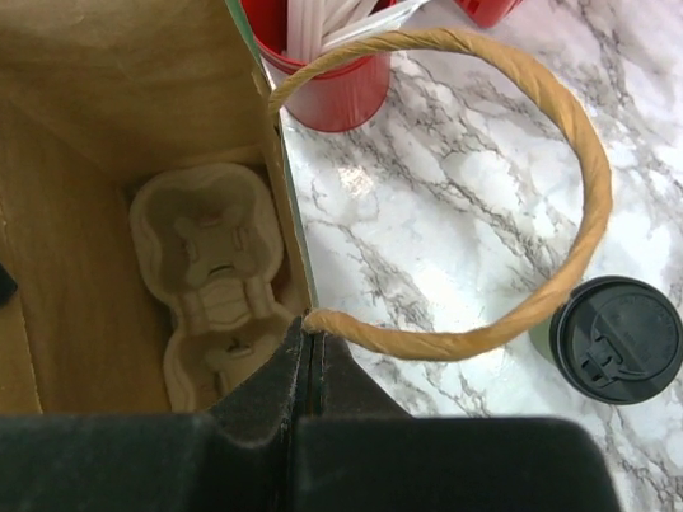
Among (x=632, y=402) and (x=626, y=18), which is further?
(x=626, y=18)

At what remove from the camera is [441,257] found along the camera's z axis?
463mm

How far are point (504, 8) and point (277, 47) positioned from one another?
0.20m

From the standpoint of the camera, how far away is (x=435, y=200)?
465mm

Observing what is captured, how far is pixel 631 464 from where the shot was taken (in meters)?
0.45

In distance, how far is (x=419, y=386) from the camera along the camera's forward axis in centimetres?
45.9

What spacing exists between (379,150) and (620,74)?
233mm

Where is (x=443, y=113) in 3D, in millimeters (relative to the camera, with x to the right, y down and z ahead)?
(95, -133, 469)

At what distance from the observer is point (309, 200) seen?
471mm

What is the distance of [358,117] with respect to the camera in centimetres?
44.8

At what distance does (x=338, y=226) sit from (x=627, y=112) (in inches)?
11.27

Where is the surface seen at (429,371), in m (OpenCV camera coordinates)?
(0.081, 0.107, 0.459)

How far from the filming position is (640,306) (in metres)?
0.34

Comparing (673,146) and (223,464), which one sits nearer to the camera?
(223,464)

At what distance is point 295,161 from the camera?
47.4 cm

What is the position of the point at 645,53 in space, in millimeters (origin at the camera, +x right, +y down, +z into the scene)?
(281, -187, 462)

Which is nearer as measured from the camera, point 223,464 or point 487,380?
point 223,464

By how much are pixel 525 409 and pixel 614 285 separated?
0.16 metres

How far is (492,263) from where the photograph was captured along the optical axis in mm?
460

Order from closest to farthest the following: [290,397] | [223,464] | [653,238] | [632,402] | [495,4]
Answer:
[223,464] → [290,397] → [632,402] → [495,4] → [653,238]

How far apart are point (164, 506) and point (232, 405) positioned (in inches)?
2.13

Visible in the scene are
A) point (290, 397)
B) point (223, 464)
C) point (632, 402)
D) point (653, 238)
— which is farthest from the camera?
point (653, 238)

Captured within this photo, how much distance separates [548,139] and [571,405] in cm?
24.6
